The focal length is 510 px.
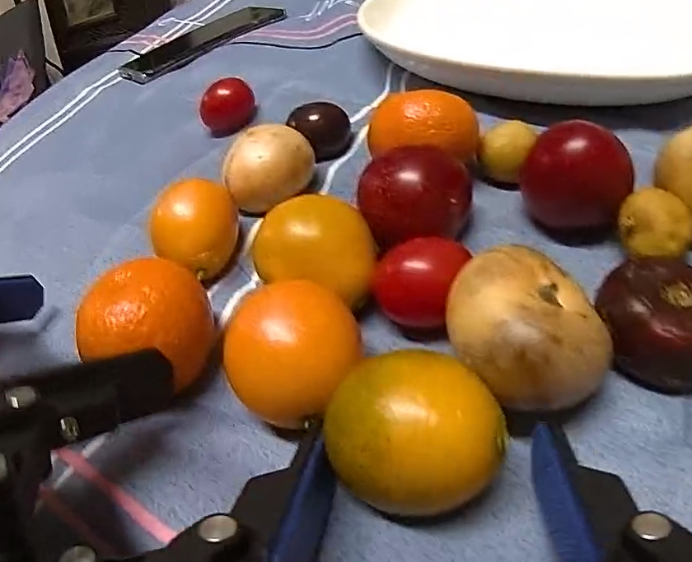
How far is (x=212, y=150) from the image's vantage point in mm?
266

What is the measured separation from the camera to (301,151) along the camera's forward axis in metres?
0.21

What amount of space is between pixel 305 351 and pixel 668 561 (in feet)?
0.29

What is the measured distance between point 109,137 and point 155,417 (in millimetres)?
254

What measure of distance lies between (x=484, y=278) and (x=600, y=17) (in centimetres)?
31.7

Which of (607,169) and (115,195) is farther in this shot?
(115,195)

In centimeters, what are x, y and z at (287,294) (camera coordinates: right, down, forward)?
(-1.5, 0.3, 13.0)

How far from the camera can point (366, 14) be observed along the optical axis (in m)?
0.30

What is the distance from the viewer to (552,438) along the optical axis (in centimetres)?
9.7

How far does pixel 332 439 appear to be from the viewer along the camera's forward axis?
10.4 cm

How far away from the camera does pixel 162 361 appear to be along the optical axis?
0.417 feet

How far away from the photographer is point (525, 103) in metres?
0.23

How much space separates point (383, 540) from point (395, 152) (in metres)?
0.12

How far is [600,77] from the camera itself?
18.8 centimetres

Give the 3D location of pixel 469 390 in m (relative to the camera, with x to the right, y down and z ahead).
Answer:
(0.025, 0.023, 0.100)

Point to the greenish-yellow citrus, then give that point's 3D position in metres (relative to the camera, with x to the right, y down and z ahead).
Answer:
[416,433], at (0.013, 0.029, 0.094)

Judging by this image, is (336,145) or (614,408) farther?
(336,145)

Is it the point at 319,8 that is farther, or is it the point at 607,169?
the point at 319,8
